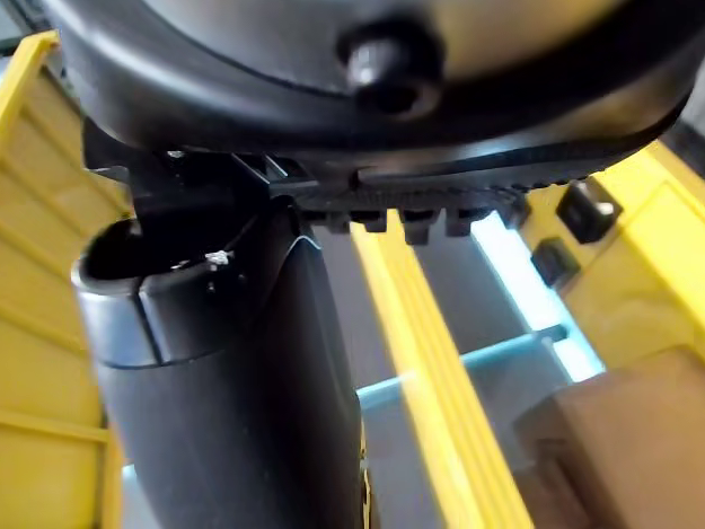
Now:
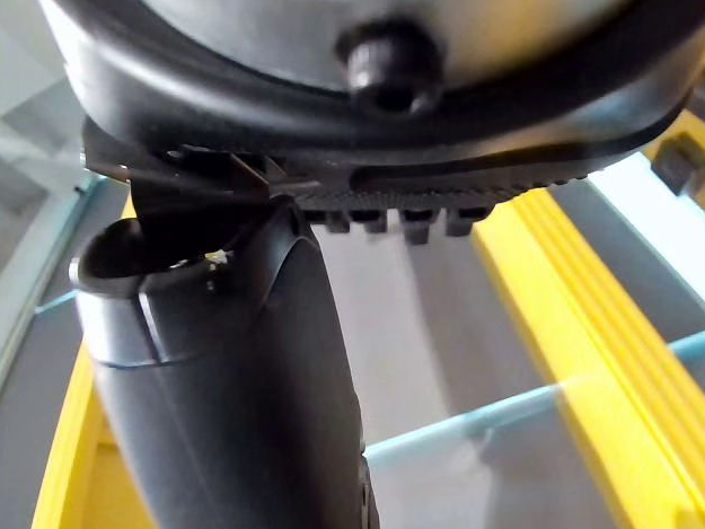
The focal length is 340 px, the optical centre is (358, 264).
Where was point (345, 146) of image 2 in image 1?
on the gripper
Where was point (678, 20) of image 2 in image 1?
on the gripper
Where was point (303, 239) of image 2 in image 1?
on the gripper
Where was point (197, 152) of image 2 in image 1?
on the gripper
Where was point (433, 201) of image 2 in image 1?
on the gripper
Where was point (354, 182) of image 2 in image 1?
on the gripper
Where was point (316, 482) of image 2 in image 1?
on the gripper
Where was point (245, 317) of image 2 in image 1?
on the gripper
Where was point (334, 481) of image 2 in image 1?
on the gripper
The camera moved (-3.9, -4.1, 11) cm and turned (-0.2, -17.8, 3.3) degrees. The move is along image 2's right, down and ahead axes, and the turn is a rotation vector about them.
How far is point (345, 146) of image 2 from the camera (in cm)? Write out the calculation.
In image 1: it moves with the camera, so can't triangulate
Estimated depth ≈ 5.5 cm
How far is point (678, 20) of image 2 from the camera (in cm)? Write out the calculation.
In image 1: it moves with the camera, so can't triangulate
Estimated depth ≈ 4.6 cm
